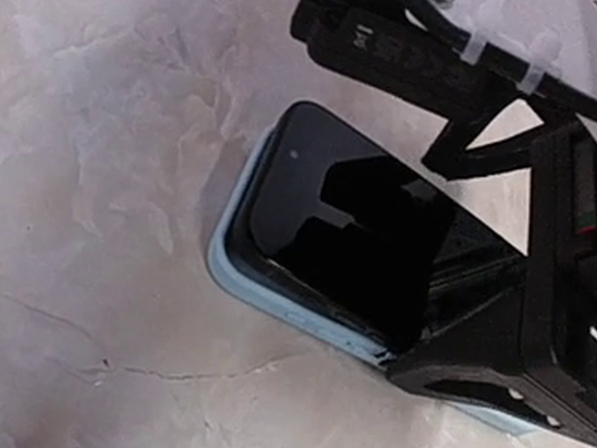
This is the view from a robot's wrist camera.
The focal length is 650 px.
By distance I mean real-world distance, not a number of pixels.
The point at [185, 59] and the point at [271, 183] sit about eight centimetres from each other.
Relative to the camera, the point at [113, 299] is deeper than the point at [548, 325] by five centimetres.
From the viewpoint of this photo, the point at [32, 139] is twenty-one centimetres away.
Between the point at [271, 183] and the point at [109, 397], the object deeper in the scene is the point at [271, 183].
The distance from the camera to the point at [185, 59] is twenty-six centimetres.
In this image, the depth of the point at [332, 404] is roughly twenty-one centimetres.
